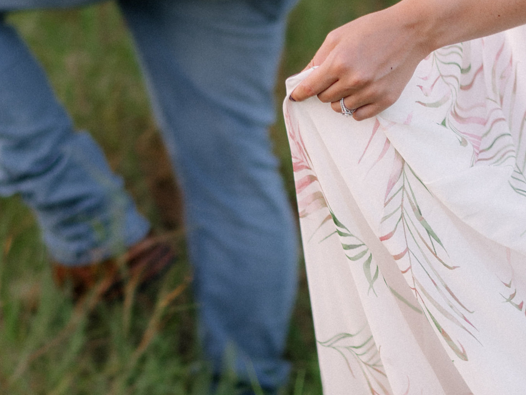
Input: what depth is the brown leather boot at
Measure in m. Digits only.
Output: 1.87
